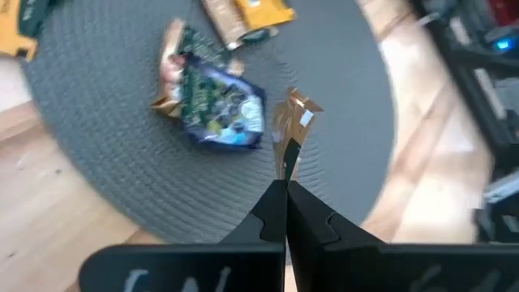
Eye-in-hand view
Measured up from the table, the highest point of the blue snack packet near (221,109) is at 1.6 cm.
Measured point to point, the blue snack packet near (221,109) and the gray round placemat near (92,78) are 8.2 cm apart.
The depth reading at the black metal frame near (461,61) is 46.3 cm.
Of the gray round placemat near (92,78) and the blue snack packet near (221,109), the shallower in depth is the gray round placemat.
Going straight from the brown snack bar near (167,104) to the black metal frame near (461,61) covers 52.6 cm.
